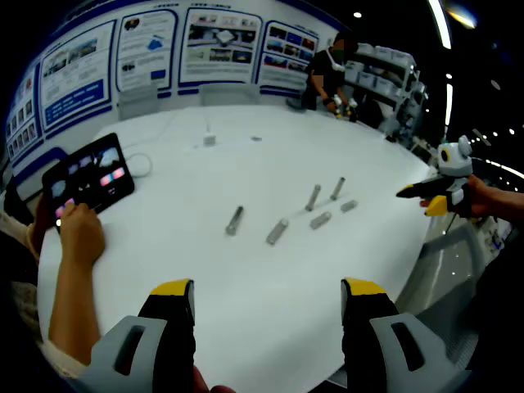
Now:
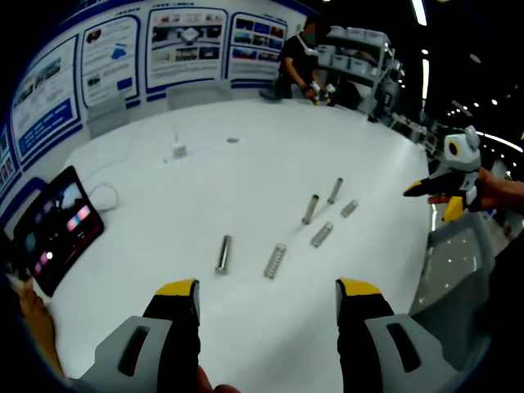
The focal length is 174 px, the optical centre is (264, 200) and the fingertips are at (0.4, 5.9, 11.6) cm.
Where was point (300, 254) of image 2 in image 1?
[300, 232]
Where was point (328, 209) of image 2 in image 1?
[330, 203]
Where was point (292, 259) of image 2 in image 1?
[293, 235]
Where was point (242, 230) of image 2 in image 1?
[253, 205]
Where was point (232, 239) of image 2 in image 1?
[244, 210]
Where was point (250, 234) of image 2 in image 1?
[259, 209]
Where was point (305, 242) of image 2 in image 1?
[305, 224]
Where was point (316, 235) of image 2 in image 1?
[315, 219]
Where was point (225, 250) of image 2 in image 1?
[237, 218]
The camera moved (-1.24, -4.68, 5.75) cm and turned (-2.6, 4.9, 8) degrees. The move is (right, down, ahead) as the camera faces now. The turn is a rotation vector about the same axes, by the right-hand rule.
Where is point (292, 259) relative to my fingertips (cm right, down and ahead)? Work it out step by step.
Match in image 1: (293, 235)
Lens distortion: too large to triangulate
Depth by eye ≈ 23.7 cm
Right of the camera ≈ 4.0 cm
Down from the camera ≈ 8.5 cm
From the fingertips = (right, down, depth) − fingertips = (4.0, 8.5, 23.7) − (0.4, 5.9, 11.6) = (3.6, 2.6, 12.1) cm
Is that point where the fingertips would close? no
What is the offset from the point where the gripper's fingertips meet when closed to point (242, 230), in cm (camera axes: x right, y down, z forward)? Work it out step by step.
Match in image 1: (253, 205)
Lens distortion: small
Without the rotation = (253, 205) rotated by (2.6, -4.9, -8) degrees = (238, 200)
Parallax in y = 200 − 230 = -30 px
Pixels from centre = 200 − 200 = 0 px
Depth = (focal length × move down − pixels from centre × move ahead) / parallax = (174 × (-4.68) − 0 × 5.75) / (-30) = (-814.32 − 0) / (-30) = -814.32 / (-30) = 27.1 cm
Right of the camera = (x − centre x) × depth / focal length = (242 − 264) × 27.1 / 174 = -3.4 cm
Down from the camera = (y − centre y) × depth / focal length = (230 − 200) × 27.1 / 174 = 4.7 cm
From the fingertips = (right, down, depth) − fingertips = (-3.4, 4.7, 27.1) − (0.4, 5.9, 11.6) = (-3.8, -1.2, 15.5) cm
Is that point where the fingertips would close? no
